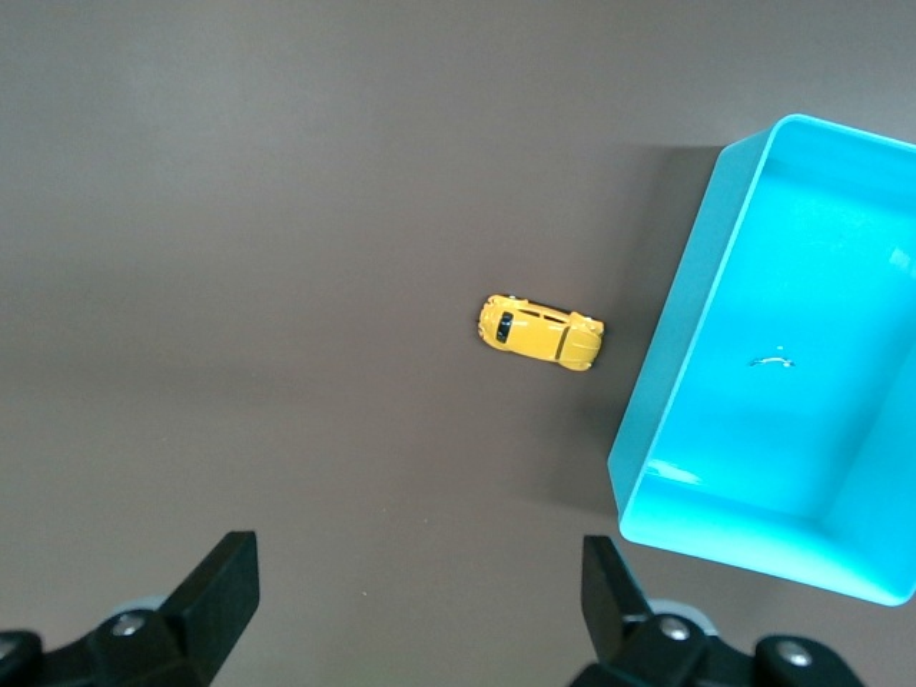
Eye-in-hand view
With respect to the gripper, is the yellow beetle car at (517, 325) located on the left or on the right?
Right
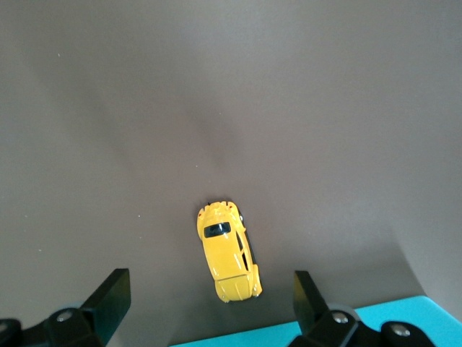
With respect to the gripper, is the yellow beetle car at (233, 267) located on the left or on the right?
Right
